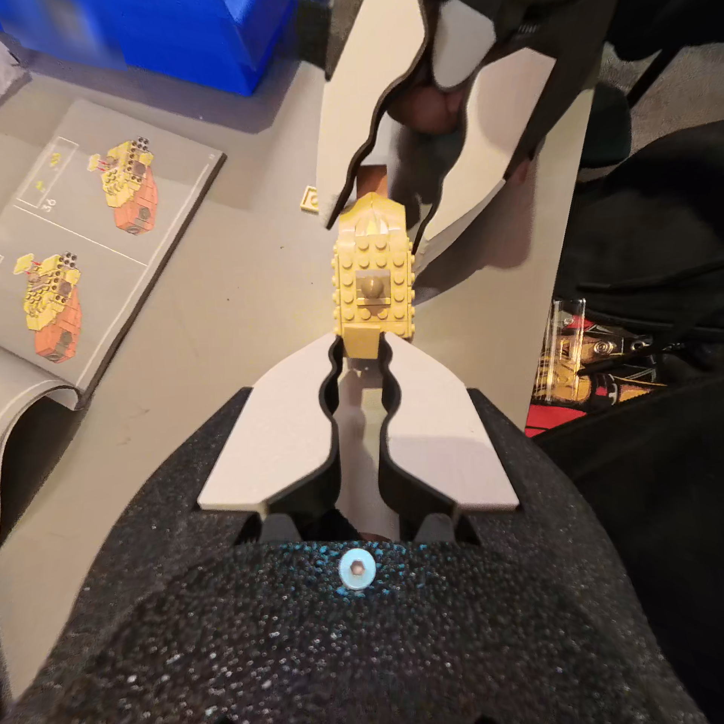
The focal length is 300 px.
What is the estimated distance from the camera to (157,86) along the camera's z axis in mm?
228

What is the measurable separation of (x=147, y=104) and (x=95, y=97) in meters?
0.043

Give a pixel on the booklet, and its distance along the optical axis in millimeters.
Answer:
[98,243], 207 millimeters

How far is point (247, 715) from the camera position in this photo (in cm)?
3.6

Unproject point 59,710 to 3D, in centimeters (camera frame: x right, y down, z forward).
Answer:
(-3.6, 4.2, 3.6)

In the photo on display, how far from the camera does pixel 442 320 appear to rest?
0.189 metres

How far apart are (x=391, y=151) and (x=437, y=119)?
4.9cm

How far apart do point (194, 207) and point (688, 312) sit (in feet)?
0.970

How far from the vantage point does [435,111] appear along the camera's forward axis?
163 millimetres

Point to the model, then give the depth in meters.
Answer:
(372, 274), 0.140 meters

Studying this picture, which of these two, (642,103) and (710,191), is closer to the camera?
(710,191)

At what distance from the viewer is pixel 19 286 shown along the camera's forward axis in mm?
204

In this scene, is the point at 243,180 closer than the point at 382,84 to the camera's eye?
No

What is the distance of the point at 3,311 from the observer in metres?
0.201

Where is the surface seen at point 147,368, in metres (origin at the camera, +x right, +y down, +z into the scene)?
(-0.137, 0.004, 0.195)

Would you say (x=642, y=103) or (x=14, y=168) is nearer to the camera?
(x=14, y=168)

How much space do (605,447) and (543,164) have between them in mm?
182

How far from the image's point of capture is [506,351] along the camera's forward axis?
0.184 metres

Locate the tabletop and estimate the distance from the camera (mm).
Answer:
(219,313), 198 mm

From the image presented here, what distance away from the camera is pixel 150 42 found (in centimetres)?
20.3
